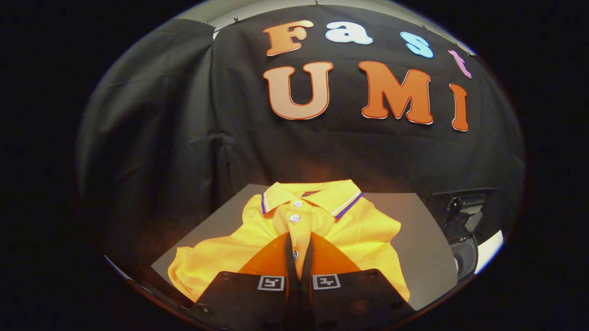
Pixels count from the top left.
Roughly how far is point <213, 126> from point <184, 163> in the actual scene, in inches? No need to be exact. Just about 11 in.
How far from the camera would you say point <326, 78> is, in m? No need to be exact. Roughly 0.55 m from the viewpoint.
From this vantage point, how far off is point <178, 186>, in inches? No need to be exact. Roughly 23 in from the viewpoint.
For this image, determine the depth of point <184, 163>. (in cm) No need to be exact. About 60 cm.
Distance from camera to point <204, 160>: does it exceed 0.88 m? no
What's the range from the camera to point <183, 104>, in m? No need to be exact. It's roughly 0.53 m from the lens.
